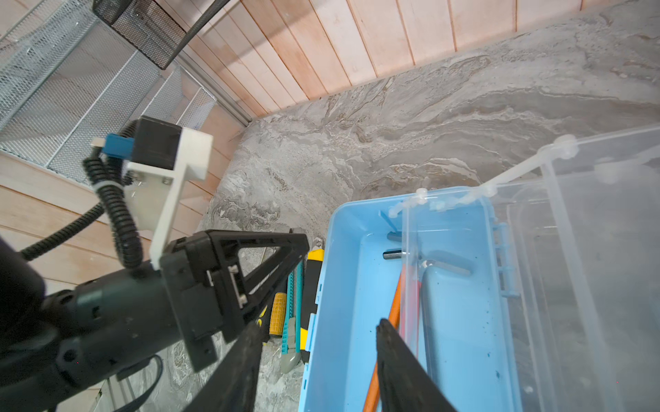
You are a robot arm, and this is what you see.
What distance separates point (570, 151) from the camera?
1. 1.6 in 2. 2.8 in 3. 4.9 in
3. 4.9 in
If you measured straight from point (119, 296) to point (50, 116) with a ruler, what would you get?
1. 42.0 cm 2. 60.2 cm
2. 60.2 cm
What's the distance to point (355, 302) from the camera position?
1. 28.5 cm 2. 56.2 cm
1. 28.5 cm
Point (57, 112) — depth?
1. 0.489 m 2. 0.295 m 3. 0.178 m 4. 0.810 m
1. 0.489 m
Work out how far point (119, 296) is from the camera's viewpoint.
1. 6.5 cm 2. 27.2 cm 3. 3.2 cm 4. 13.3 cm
4. 13.3 cm
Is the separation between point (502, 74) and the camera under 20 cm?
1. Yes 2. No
2. No
